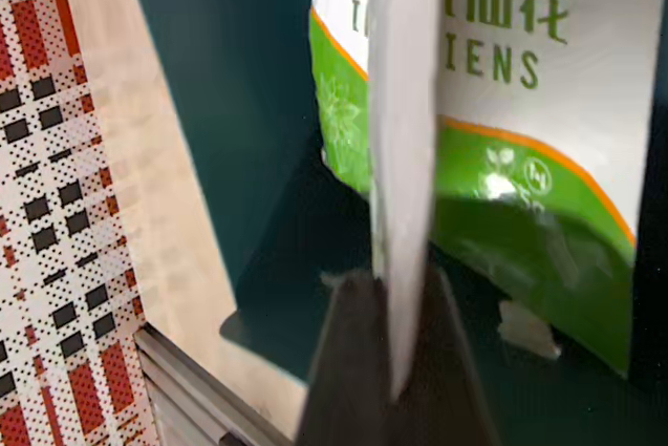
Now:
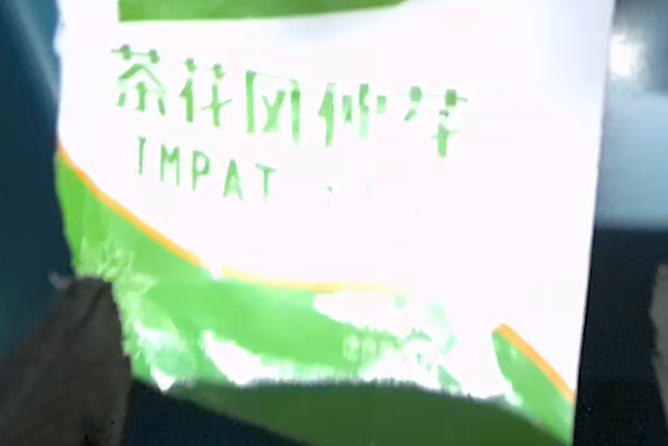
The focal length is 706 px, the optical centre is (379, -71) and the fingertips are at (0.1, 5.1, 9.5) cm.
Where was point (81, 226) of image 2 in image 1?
[321, 65]
